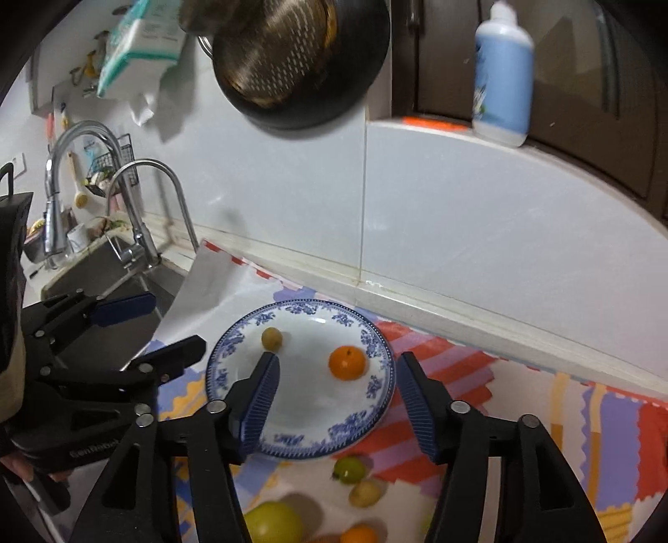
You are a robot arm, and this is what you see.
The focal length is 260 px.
Q1. which one closer to camera, the small tan fruit or the blue-and-white plate?
A1. blue-and-white plate

Q2. Before I do anything, I need to know how wide the orange tangerine is. Give it in cm.
A2. 4.2

